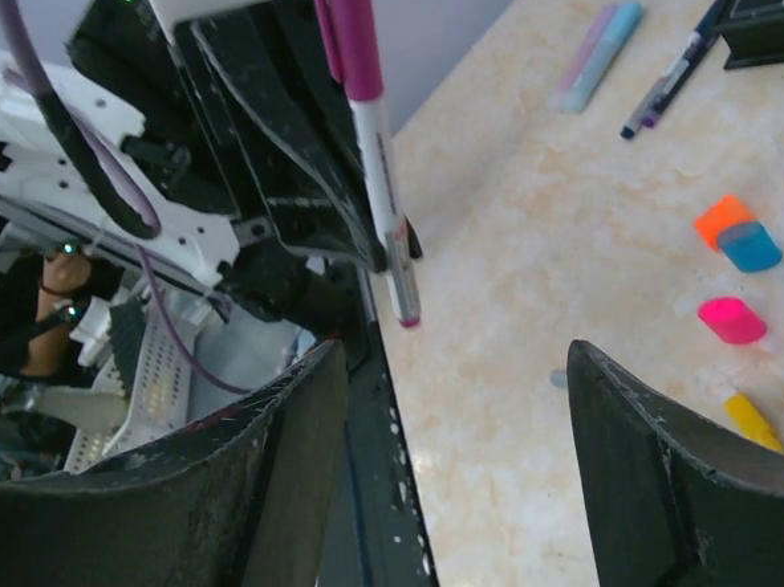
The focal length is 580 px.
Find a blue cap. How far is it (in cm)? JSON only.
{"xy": [750, 247], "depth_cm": 32.1}
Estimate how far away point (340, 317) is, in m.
0.634
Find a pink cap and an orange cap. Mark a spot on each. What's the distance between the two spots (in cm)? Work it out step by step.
Pink cap: at (731, 320), depth: about 30.2 cm
Orange cap: at (723, 220), depth: about 35.2 cm
Gap in the image plane: about 6.0 cm
Depth gap = 35.2 - 30.2 = 5.0 cm
Straight-line distance = sqrt(gap in the image plane^2 + depth gap^2) = sqrt(6.0^2 + 5.0^2) = 7.8 cm
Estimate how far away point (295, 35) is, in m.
0.230
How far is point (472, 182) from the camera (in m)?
0.608
